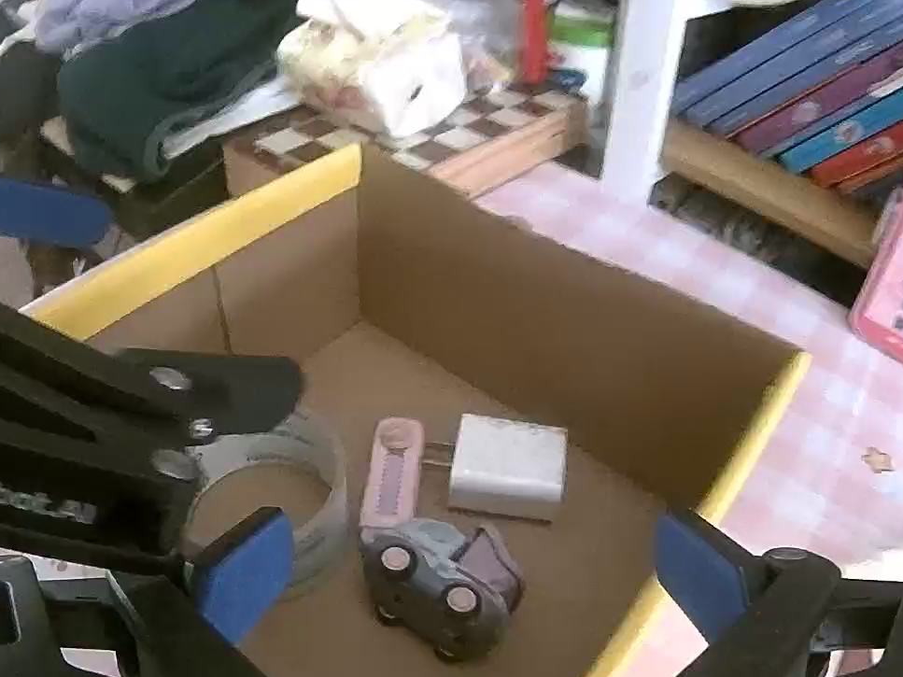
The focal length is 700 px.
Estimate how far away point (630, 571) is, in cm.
30.7
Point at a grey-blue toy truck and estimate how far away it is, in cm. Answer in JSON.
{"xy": [442, 575], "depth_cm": 25.6}
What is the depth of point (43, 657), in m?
0.058
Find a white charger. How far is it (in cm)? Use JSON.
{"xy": [508, 454], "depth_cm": 31.9}
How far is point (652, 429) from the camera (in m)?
0.314
